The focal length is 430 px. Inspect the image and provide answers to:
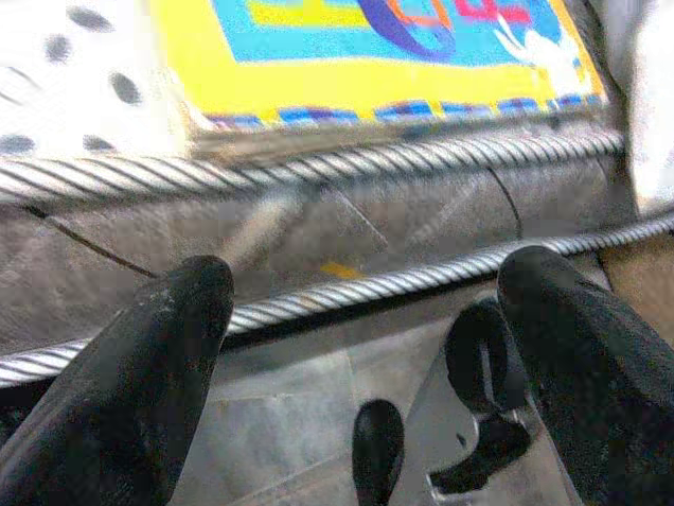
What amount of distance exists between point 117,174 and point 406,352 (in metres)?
0.58

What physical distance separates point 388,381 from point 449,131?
532mm

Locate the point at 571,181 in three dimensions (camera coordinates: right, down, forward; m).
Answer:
(0.102, -0.031, 0.187)

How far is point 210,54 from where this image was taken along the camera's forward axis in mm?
114

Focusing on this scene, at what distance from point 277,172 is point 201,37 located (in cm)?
4.0

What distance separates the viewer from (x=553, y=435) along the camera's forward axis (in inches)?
3.03

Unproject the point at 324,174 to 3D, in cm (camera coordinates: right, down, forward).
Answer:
(-0.4, -2.4, 13.2)

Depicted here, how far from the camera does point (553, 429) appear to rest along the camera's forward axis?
7.7 centimetres

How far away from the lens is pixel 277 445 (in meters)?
0.57

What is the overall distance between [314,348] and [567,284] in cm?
54.6

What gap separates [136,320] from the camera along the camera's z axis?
0.226 ft

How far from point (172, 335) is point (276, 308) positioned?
12.5 cm

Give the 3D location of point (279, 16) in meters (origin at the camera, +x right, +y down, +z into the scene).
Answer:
(-0.017, -0.069, 0.125)

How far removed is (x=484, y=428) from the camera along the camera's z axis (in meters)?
0.33

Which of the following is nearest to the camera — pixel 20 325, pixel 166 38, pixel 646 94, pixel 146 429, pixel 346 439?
pixel 146 429

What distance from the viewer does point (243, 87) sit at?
11.5 cm

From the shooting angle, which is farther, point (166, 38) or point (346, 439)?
point (346, 439)

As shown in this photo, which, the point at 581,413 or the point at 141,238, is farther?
the point at 141,238

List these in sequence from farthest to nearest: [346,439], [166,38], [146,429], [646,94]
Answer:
[346,439] > [646,94] > [166,38] > [146,429]

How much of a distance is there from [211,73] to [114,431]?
9.0 cm

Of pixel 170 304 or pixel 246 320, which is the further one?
pixel 246 320

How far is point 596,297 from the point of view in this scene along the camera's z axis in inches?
2.90

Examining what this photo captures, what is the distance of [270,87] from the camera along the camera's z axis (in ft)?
0.39
